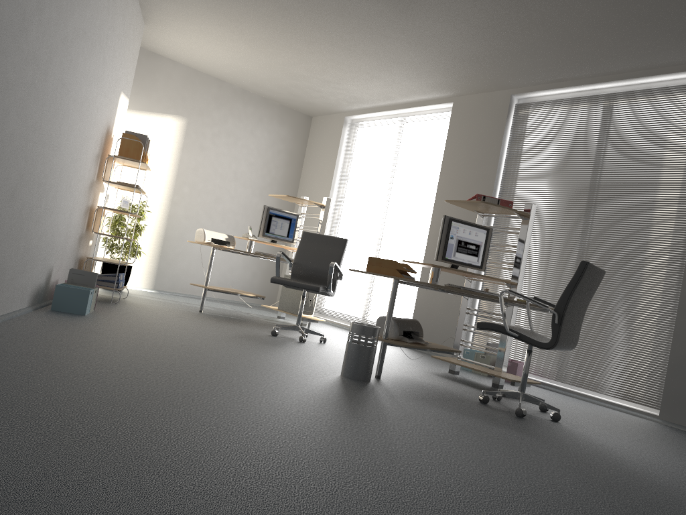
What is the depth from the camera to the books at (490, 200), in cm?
504.7
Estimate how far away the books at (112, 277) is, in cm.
589.8
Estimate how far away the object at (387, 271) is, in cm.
443.3
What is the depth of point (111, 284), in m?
5.86
